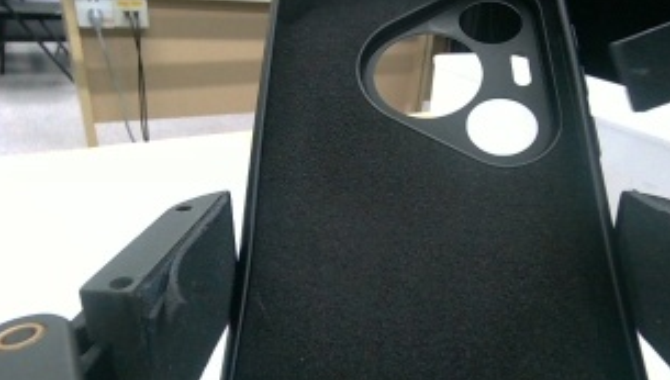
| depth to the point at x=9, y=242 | 0.278 m. |
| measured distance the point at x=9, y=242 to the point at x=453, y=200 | 0.277 m. |
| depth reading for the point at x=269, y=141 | 0.104 m. |
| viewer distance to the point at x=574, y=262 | 0.084 m. |
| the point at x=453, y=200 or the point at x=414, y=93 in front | The point at x=453, y=200. |
